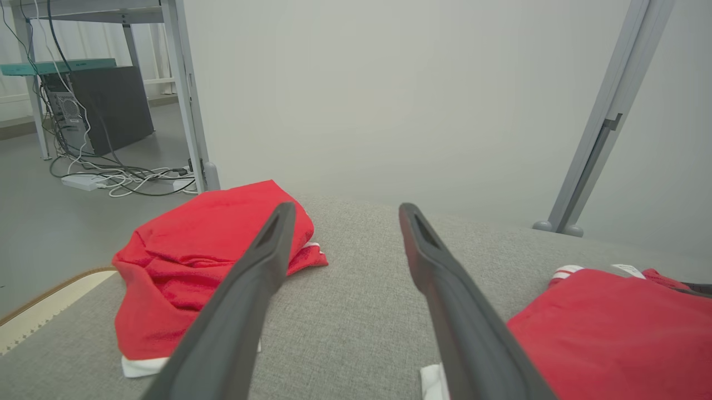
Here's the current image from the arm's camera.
Operator: Using depth, how far is the metal post at (601, 121) from the computer tower at (105, 105)? Report lengths in millimeters.
Robot: 2054 millimeters.
Operator: Which one is closer to the lens, the computer tower at (105, 105) or point (114, 183), in this image?
Robot: Point (114, 183).
Operator: Which has the larger distance to the camera, the metal post at (601, 121) or point (558, 218)?
Robot: Point (558, 218).
Operator: Figure out the depth difference between point (84, 213) and the closer point (503, 30)
Report lengths in millimeters.
Robot: 489 millimeters.
Operator: Next: point (544, 208) or point (114, 372), which is closer to the camera?
Robot: Point (114, 372).
